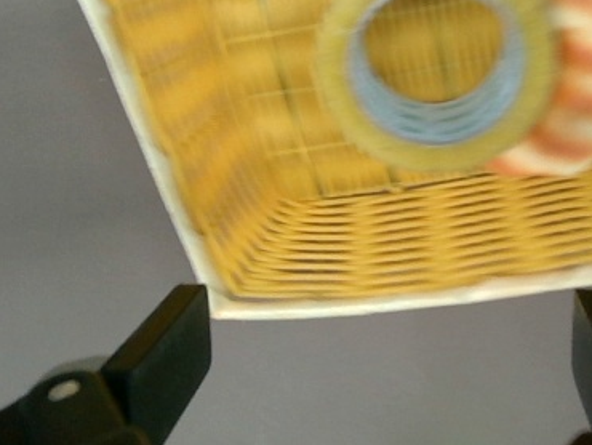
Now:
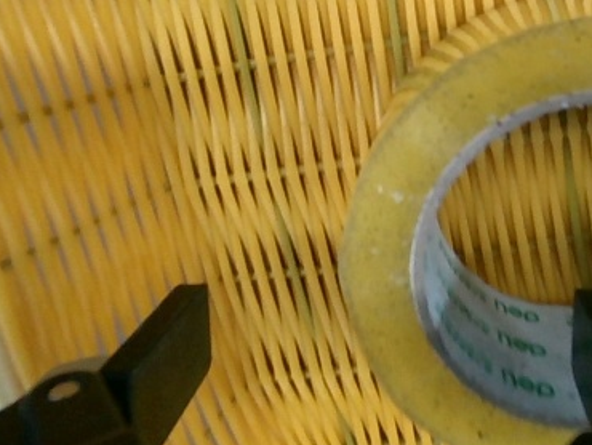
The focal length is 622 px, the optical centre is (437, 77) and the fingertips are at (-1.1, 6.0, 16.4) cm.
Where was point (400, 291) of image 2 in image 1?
[342, 77]
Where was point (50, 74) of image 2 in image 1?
out of view
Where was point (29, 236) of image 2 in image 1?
[151, 63]
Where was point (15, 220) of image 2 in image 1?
[145, 53]
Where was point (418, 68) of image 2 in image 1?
out of view
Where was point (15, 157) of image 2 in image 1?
[141, 22]
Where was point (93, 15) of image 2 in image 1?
out of view
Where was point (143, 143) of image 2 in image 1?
[198, 16]
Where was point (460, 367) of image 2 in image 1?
[374, 116]
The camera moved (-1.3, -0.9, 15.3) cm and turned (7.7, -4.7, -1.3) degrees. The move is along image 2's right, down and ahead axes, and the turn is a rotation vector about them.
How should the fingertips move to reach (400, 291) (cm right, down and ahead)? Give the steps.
Match in image 1: (342, 77)
Lens distortion: small
Without the rotation = (342, 77) rotated by (-7.7, 4.7, 1.3) degrees = (392, 159)
Parallax in y = 159 - 291 = -132 px
Pixels from centre = 159 - 77 = 82 px
Depth = (focal length × move down - pixels from centre × move ahead) / parallax = (622 × (-0.9) - 82 × 15.3) / (-132) = (-559.8 - 1254.6) / (-132) = -1814.4 / (-132) = 13.7 cm
Right of the camera = (x - centre x) × depth / focal length = (400 - 437) × 13.7 / 622 = -0.8 cm
Down from the camera = (y - centre y) × depth / focal length = (291 - 77) × 13.7 / 622 = 4.7 cm
Offset = (right, down, depth) - fingertips = (-0.8, 4.7, 13.7) - (-1.1, 6.0, 16.4) = (0.3, -1.3, -2.7) cm
Would closing now pinch that exact spot? maybe
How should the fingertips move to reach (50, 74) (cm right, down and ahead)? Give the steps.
Match in image 1: out of view, so can't triangulate
Depth by eye ≈ 15.4 cm
Right of the camera = (x - centre x) × depth / focal length = (50 - 437) × 15.4 / 622 = -9.6 cm
Down from the camera = (y - centre y) × depth / focal length = (74 - 77) × 15.4 / 622 = -0.1 cm
Offset = (right, down, depth) - fingertips = (-9.6, -0.1, 15.4) - (-1.1, 6.0, 16.4) = (-8.5, -6.1, -1.0) cm
Would closing now pinch that exact spot? no
